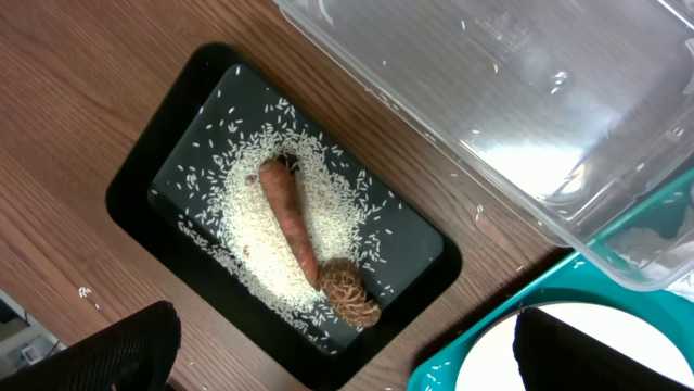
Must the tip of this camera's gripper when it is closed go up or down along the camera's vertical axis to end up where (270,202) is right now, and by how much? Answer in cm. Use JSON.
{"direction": "up", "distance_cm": 2.9}

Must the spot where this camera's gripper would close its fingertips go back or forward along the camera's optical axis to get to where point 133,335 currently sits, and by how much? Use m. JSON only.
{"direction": "back", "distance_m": 0.019}

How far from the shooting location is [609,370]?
0.063 m

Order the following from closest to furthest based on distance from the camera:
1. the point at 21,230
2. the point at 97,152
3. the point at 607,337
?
the point at 607,337 < the point at 97,152 < the point at 21,230

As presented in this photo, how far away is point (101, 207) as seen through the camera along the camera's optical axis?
0.354 metres

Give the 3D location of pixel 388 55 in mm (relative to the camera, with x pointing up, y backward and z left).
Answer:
(114, -284, -33)

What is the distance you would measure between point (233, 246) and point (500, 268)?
0.246m

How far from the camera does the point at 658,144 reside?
268 millimetres

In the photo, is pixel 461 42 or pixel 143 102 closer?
pixel 461 42

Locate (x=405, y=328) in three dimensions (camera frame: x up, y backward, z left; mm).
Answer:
(-115, -308, -50)

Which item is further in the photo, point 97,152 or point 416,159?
point 97,152

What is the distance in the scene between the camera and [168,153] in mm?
331

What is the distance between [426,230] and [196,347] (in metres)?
0.271

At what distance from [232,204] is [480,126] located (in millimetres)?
229

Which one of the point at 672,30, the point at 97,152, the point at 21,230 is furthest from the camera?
the point at 21,230

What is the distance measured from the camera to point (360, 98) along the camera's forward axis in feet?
0.973

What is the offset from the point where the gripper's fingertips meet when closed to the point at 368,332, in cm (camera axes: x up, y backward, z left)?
(-9.5, -23.8, -2.0)

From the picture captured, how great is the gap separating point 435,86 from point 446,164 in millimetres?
64

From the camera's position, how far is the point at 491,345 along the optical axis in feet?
1.042

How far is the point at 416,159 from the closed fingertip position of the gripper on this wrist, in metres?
0.223

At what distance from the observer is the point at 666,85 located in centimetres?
26.0

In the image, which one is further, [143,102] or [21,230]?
[21,230]

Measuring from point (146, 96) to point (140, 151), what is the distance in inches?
2.06

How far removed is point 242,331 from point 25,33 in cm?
34.8

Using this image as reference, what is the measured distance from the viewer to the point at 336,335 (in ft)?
1.120

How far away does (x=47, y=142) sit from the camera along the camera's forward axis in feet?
1.146

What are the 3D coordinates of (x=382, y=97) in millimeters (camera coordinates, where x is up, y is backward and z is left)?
(83, -293, -28)
